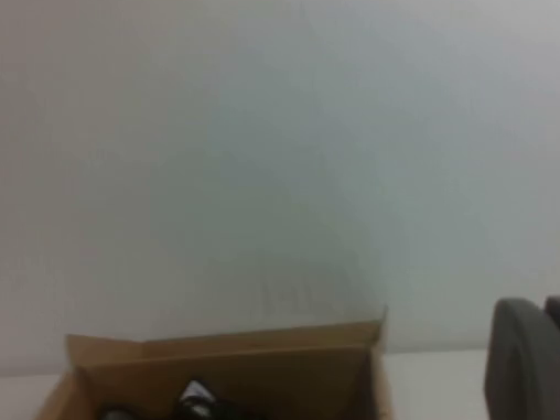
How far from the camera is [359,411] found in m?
0.662

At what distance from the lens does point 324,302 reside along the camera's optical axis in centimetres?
81.0

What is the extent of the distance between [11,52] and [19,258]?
26.1 centimetres

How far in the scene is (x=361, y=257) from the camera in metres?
0.777

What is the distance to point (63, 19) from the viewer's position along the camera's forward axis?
68.0cm

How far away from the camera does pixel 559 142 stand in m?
0.696

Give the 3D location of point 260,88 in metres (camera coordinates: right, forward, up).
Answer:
(-0.020, 0.694, 0.127)

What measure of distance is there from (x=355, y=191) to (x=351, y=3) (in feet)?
0.657

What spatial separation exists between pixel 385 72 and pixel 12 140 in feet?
1.374

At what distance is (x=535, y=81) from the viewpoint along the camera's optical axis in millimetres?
669

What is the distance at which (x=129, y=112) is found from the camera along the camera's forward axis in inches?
28.36

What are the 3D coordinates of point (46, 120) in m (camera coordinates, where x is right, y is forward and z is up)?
(-0.256, 0.735, 0.098)

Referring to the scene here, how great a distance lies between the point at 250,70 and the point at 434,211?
256 mm

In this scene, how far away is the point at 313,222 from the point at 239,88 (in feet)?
0.572

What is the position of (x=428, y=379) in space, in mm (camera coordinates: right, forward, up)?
(175, 783, -201)

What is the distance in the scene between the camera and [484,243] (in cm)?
75.5

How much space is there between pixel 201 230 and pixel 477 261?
324mm

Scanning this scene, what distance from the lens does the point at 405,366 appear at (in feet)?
2.675
